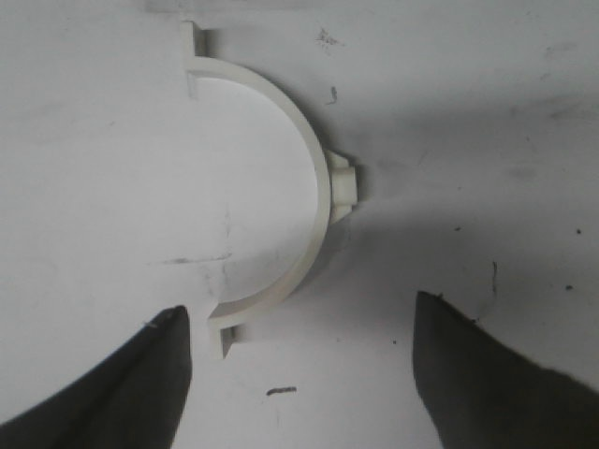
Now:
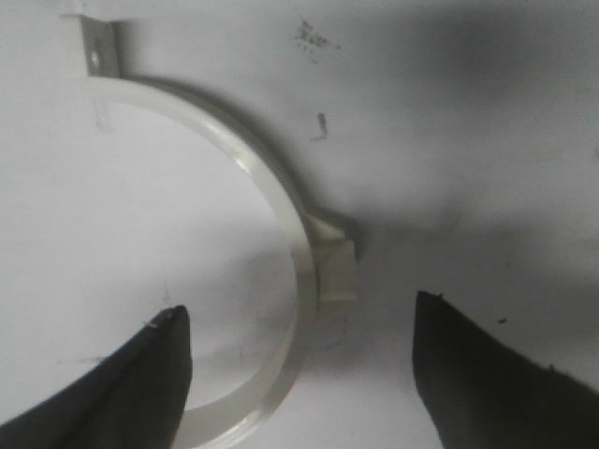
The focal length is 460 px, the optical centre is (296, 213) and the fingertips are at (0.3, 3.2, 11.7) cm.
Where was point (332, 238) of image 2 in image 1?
[341, 164]
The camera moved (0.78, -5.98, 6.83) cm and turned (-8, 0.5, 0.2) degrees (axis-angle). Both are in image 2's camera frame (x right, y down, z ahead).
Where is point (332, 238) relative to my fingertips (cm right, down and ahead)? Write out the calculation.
Same point in image 1: (341, 164)
Lens distortion: small
Without the rotation = (341, 164) rotated by (8, -0.5, -0.2) degrees = (338, 98)
Disparity in y = 98 - 238 = -140 px
Pixels from centre = 98 - 213 = -115 px
Depth = (focal length * move down - pixels from centre * move ahead) / disparity = (460 * (-5.98) - (-115) * 6.83) / (-140) = (-2750.8 - (-785.45)) / (-140) = -1965.35 / (-140) = 14.0 cm
Right of the camera = (x - centre x) * depth / focal length = (332 - 296) * 14.0 / 460 = 1.1 cm
Down from the camera = (y - centre y) * depth / focal length = (238 - 213) * 14.0 / 460 = 0.8 cm
From the fingertips = (right, down, depth) - fingertips = (1.1, 0.8, 14.0) - (0.3, 3.2, 11.7) = (0.8, -2.4, 2.3) cm
Would the fingertips close on that exact spot? no
